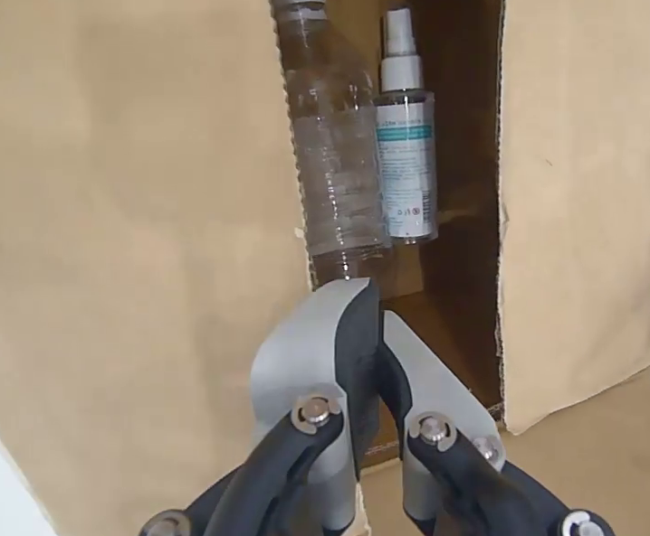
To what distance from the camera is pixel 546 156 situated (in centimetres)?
16.3

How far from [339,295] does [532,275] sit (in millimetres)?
104

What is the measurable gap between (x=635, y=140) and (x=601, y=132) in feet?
0.06

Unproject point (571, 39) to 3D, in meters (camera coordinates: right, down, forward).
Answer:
(0.090, -0.085, 0.154)

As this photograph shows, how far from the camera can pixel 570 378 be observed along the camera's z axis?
0.639 feet

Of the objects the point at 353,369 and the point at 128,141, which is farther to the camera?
the point at 128,141

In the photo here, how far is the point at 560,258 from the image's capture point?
0.18m

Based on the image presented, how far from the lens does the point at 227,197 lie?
0.469ft

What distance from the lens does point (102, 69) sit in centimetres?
12.6

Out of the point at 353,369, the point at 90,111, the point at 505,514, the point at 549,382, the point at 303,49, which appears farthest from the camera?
the point at 303,49

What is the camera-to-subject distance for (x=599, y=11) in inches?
6.05

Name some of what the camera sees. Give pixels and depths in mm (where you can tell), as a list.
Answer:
- clear bottle (328, 135)
- spray bottle (405, 138): 276 mm

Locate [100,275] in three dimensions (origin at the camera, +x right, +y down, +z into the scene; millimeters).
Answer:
(-69, 2, 141)

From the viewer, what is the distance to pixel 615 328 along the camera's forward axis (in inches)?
7.70

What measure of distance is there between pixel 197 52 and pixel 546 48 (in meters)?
0.12

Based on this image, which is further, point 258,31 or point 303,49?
point 303,49

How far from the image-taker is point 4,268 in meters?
0.14

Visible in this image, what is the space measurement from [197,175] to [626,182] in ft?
0.56
